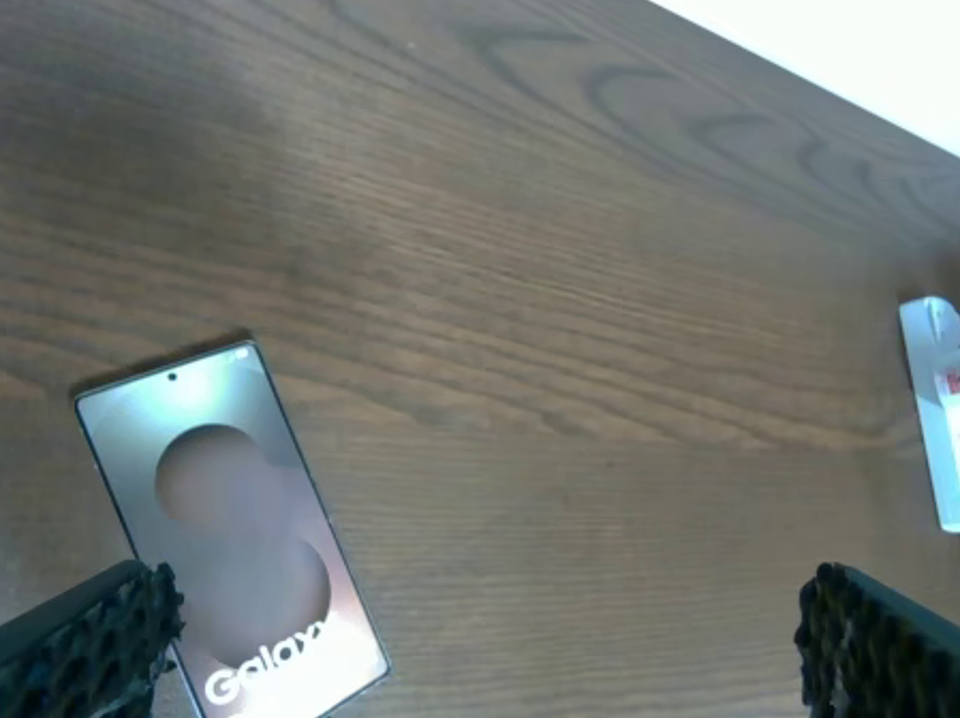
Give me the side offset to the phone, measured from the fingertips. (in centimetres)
Left by 12.2 cm.

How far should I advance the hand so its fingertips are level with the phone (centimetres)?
17.1 cm.

